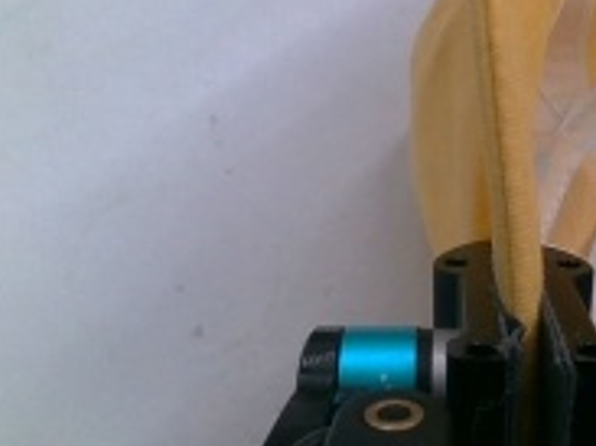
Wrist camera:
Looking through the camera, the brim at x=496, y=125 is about 91 mm away.
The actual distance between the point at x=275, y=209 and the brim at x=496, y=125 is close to 106 mm.
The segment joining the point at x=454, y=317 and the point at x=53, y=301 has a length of 112 mm.
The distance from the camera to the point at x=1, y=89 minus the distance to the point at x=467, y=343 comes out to 131 mm.
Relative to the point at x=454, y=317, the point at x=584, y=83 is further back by 96 mm.
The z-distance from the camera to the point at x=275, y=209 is 192 mm.
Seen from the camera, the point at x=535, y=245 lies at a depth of 90 mm.
